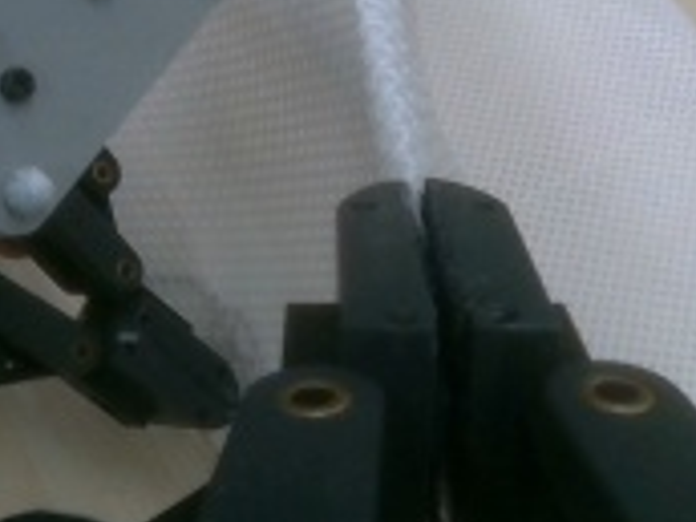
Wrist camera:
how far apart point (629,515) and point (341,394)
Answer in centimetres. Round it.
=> 2 centimetres
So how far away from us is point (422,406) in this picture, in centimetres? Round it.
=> 8 centimetres
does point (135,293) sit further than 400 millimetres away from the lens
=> no
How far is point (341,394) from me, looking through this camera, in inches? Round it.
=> 3 inches
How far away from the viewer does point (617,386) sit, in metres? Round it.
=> 0.07 metres
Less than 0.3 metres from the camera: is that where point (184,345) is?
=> yes
